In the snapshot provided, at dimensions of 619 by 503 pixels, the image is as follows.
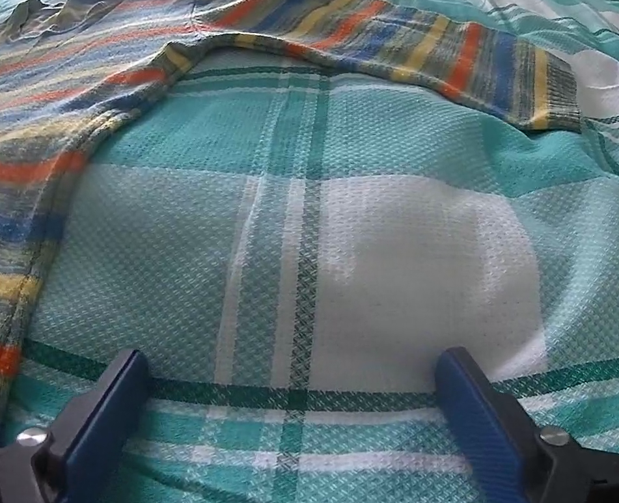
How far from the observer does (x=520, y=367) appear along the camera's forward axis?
91 millimetres

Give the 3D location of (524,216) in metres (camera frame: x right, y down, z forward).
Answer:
(0.072, -0.011, 0.121)

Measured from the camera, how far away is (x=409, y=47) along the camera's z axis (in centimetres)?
21.6

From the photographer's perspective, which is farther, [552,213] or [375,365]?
[552,213]

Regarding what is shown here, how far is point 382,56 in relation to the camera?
0.680 ft

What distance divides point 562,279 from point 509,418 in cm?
5.5

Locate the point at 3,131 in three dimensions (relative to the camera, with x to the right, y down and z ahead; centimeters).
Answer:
(-15.9, -6.3, 15.8)

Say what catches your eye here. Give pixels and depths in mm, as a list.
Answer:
- bed [415,202]: 122 mm

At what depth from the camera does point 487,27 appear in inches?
9.81

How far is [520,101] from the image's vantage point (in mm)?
185

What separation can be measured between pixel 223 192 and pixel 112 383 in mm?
72

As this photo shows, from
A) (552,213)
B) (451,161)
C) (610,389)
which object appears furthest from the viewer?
(451,161)

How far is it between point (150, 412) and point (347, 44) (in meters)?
0.215

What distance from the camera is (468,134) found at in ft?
0.517

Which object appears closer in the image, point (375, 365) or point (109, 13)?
point (375, 365)

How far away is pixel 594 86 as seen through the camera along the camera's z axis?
207mm

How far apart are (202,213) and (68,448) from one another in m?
0.082

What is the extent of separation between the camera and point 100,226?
0.125 meters
